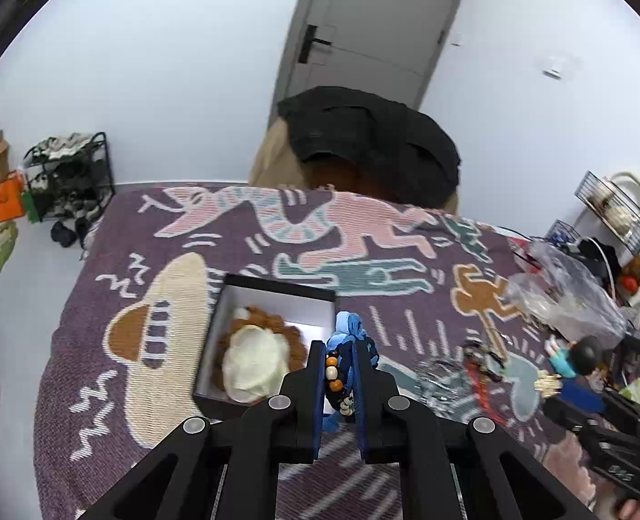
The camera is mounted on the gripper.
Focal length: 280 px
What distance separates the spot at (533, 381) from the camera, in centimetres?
~27.8 cm.
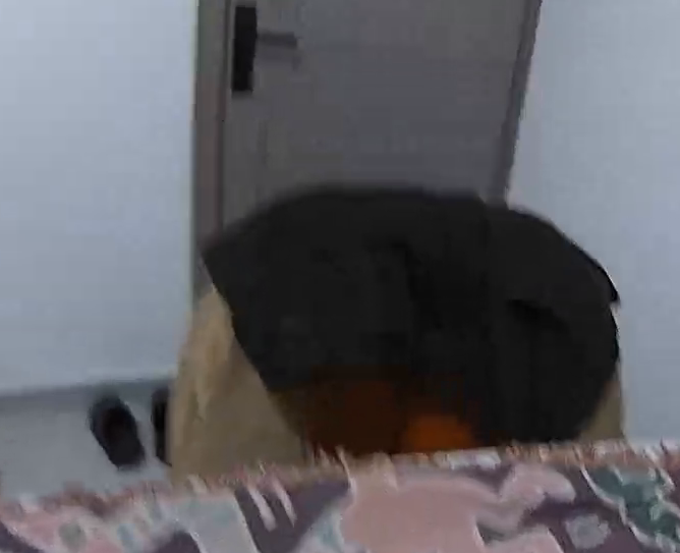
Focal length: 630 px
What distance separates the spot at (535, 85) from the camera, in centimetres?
~164.6 cm.
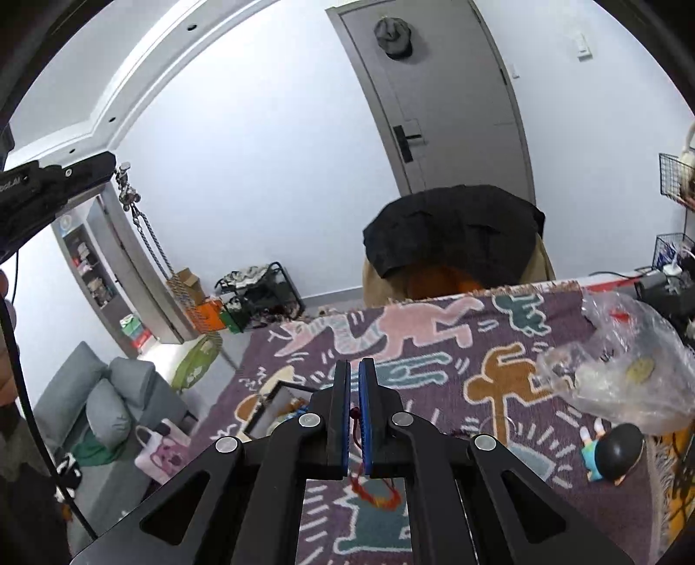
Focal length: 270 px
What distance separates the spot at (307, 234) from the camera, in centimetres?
~186.3 cm.
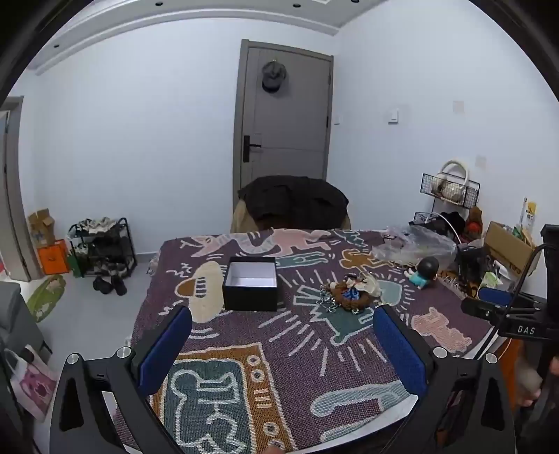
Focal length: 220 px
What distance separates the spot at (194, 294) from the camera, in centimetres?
~43.2 cm.
